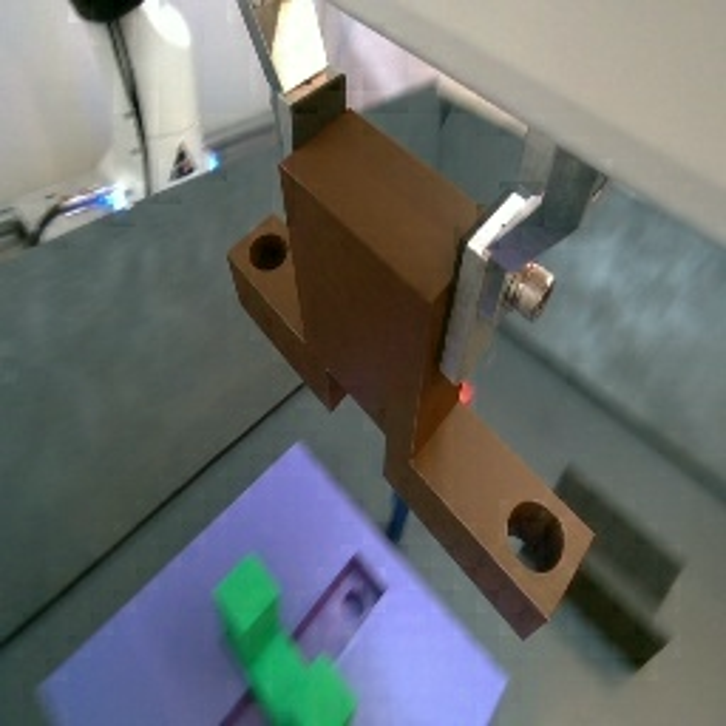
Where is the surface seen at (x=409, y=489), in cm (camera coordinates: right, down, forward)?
(2.3, 3.8, 18.3)

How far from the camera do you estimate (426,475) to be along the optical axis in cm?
17.0

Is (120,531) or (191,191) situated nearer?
(120,531)

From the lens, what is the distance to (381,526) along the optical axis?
0.447 meters

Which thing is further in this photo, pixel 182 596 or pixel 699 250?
pixel 699 250

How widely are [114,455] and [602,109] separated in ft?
1.423

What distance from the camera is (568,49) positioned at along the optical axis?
0.190ft

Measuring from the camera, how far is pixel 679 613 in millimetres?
425

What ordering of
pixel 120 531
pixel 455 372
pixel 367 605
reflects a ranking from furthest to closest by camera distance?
pixel 120 531 → pixel 367 605 → pixel 455 372

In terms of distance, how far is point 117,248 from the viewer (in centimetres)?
40.3

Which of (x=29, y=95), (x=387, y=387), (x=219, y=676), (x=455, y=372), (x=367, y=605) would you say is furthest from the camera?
(x=29, y=95)

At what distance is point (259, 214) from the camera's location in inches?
19.78

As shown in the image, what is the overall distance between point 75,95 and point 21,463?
0.575 meters

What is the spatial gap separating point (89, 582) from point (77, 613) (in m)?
0.021

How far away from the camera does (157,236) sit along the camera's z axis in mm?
427

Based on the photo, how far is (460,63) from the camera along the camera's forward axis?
0.071m

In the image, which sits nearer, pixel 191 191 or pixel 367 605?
pixel 367 605

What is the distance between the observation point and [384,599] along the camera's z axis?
349 mm

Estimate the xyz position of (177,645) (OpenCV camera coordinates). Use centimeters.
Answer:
(-12.7, 15.0, 31.5)

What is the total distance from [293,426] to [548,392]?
1.089 ft

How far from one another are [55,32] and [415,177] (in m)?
0.799

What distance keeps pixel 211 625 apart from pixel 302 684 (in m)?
0.099

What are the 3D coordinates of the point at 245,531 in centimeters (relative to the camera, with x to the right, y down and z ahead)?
(-9.1, 10.3, 36.9)
